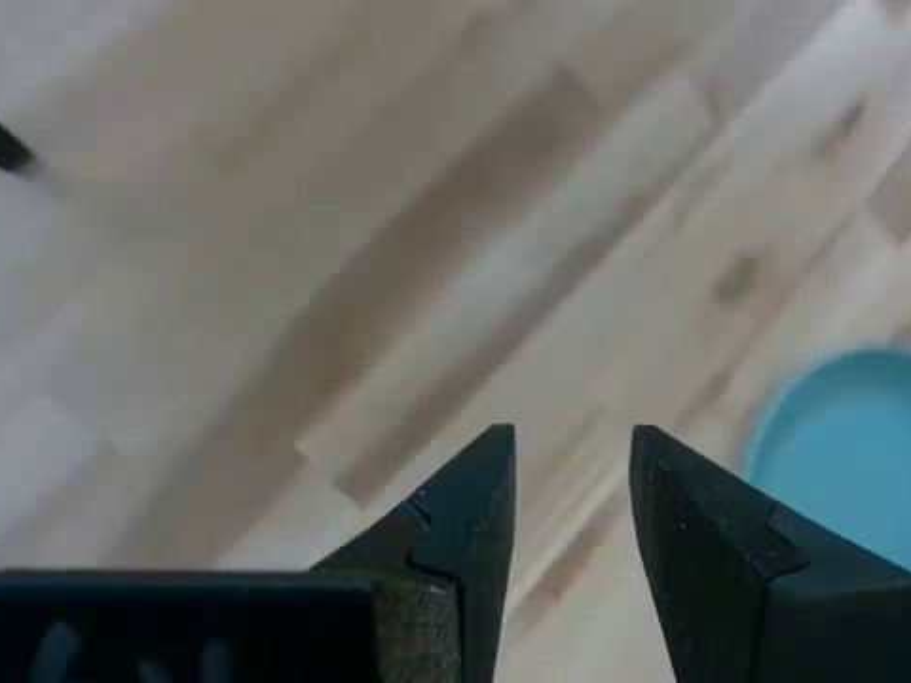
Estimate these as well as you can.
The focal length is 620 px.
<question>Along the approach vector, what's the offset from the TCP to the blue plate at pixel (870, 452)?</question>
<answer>22.8 centimeters.</answer>
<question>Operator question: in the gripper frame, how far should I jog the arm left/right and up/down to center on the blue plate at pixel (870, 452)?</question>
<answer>19.6 centimeters right; 13.0 centimeters down.</answer>
